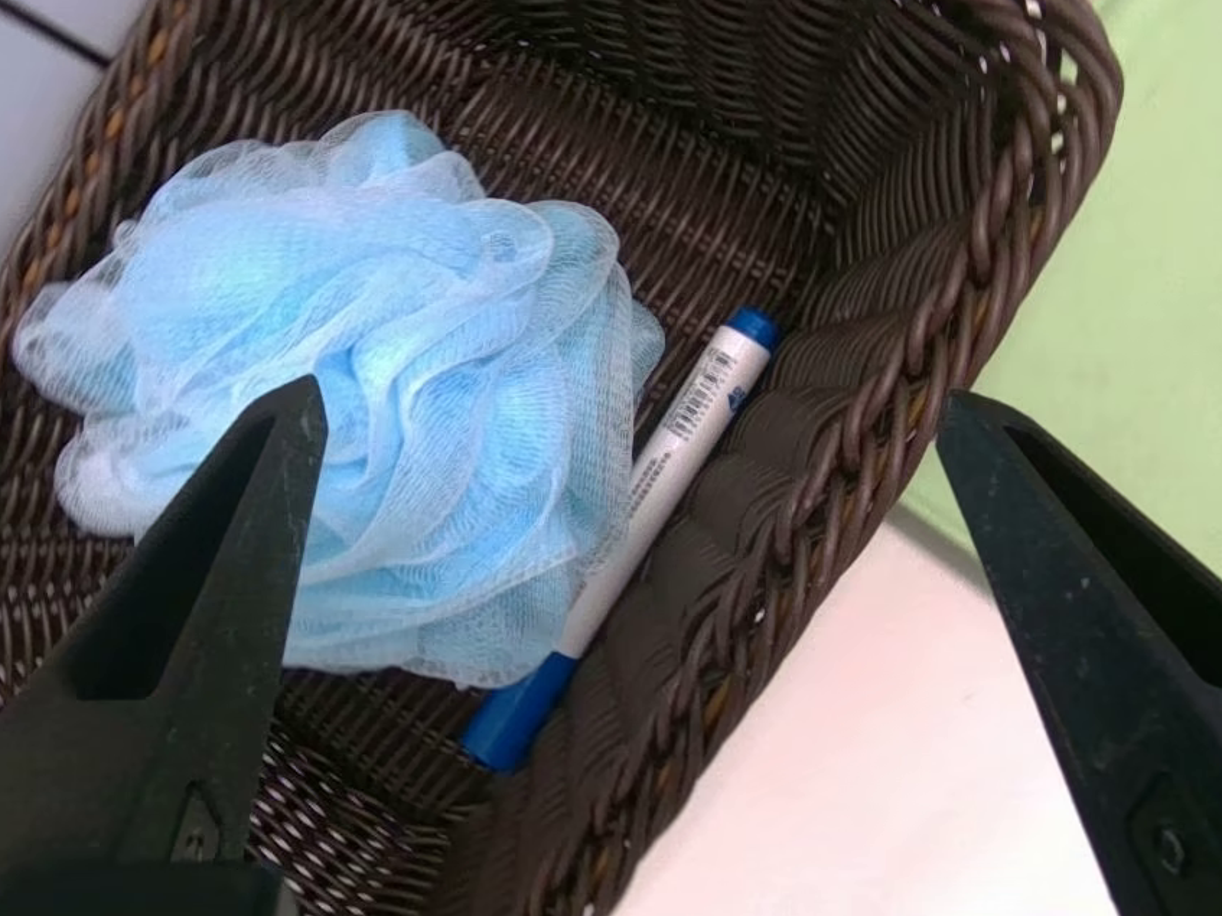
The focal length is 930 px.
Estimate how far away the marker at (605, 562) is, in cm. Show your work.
Real size ≈ 14.8 cm
Edge pixels: (482, 764), (760, 313)
Apparent size = √((760 - 482)² + (764 - 313)²) = 530 px
Depth = focal length × real size / apparent size = 930 × 14.8 / 530 = 26.0 cm
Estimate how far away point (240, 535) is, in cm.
9.2
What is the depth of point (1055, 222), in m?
0.170
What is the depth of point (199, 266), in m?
0.184
